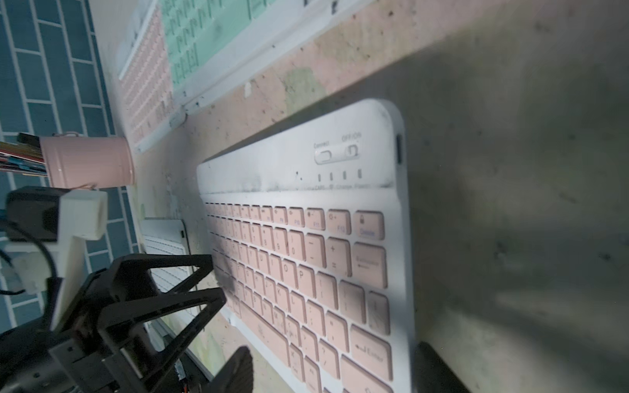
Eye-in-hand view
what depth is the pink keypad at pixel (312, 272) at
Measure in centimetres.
13.2cm from the camera.
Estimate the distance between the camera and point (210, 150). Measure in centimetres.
Maybe 24.9cm.
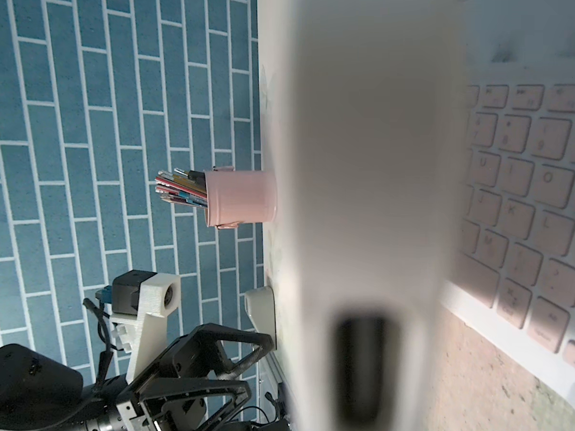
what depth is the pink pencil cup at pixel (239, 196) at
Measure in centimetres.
56.2cm from the camera.
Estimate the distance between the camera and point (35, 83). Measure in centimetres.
Maybe 61.8cm.
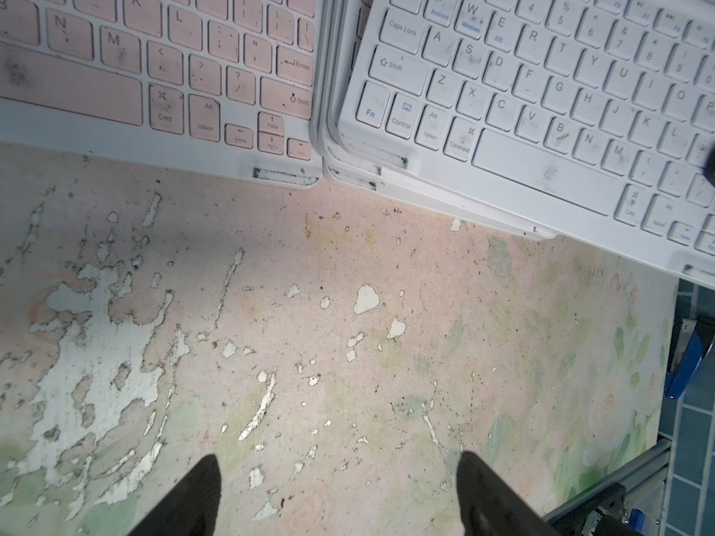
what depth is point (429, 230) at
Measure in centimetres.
22.9cm from the camera.
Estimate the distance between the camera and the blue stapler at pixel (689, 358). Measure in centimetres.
Maybe 53.7cm.
